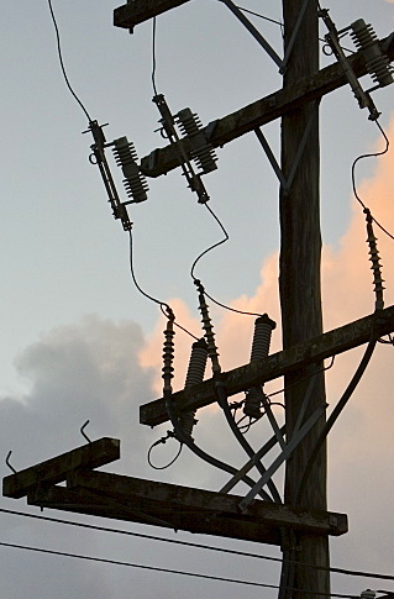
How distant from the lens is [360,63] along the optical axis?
51.4 feet

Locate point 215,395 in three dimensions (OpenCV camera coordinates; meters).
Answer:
(0.13, 0.66, 15.52)

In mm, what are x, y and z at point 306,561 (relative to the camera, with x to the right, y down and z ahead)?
(755, 1799, 15589)

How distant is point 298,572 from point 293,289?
6.62 feet

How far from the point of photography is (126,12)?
1743 centimetres

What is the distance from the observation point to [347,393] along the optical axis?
15591 millimetres

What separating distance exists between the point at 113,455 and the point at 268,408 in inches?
86.9

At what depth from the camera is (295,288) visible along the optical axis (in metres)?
16.1

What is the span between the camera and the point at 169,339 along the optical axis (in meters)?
15.8

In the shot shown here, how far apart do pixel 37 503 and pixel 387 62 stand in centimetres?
385

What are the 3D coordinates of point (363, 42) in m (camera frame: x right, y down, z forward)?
(1.15, -1.76, 15.68)

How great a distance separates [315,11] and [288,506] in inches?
146

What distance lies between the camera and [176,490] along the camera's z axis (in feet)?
48.8

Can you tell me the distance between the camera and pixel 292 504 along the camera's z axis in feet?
51.4

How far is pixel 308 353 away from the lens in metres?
15.4

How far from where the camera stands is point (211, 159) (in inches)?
646

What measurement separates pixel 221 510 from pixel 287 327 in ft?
5.33

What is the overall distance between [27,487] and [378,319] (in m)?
2.57
